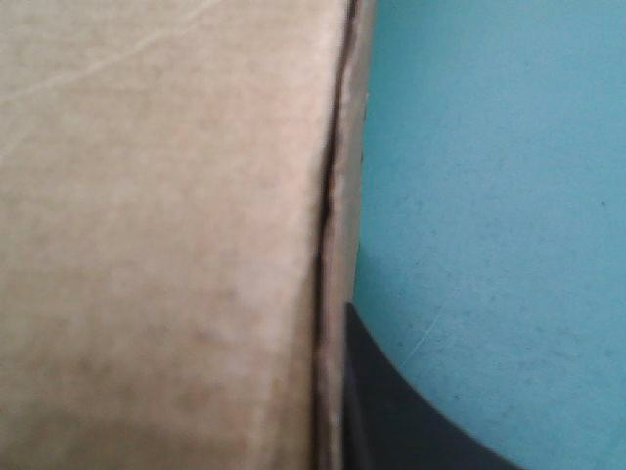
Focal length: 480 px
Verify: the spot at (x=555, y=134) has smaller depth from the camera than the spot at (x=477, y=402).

no

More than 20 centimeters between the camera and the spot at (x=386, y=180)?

yes

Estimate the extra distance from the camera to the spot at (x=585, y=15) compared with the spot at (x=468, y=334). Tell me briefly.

That's about 4.5 centimeters.

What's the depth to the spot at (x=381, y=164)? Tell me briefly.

Estimated at 25.0 centimeters.

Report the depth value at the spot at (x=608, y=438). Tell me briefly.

19.1 centimeters or so.

